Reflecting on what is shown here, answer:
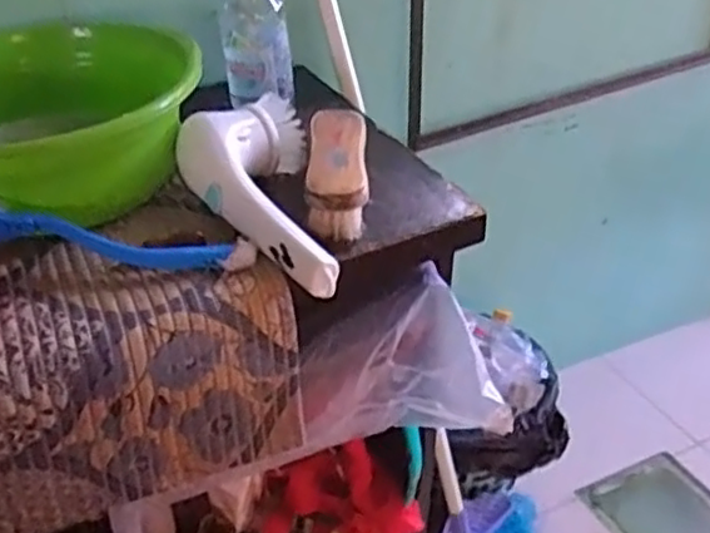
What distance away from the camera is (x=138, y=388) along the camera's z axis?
579 mm

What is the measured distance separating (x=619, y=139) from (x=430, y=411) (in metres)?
0.856

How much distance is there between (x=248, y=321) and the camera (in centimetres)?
60.3

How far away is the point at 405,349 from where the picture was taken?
74.3 centimetres

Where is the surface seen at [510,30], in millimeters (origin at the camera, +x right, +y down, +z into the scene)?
(221, -336, 1143)

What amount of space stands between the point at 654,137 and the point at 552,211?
23.1 cm

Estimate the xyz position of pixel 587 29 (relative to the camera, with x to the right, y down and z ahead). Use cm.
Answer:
(35.6, -36.2, 122.7)

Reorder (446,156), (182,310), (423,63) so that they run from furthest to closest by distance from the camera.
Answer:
(446,156) > (423,63) > (182,310)

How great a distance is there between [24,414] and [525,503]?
0.887 meters

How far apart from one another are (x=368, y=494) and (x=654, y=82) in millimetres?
913

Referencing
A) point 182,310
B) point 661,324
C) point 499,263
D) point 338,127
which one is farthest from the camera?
point 661,324

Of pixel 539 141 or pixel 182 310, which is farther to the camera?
pixel 539 141

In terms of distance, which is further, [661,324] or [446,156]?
[661,324]

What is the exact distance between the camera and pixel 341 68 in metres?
0.879

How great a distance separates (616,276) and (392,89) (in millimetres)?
747

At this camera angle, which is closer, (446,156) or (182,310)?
(182,310)

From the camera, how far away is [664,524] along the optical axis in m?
1.353

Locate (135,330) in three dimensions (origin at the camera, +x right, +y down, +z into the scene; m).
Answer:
(-0.157, 0.046, 0.575)

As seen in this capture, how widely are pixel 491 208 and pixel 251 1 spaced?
0.723 m

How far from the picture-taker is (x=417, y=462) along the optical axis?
2.806ft

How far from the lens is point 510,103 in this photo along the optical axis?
3.957 feet

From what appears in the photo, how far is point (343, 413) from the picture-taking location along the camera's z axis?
73.7 centimetres

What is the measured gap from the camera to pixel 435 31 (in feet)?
3.427
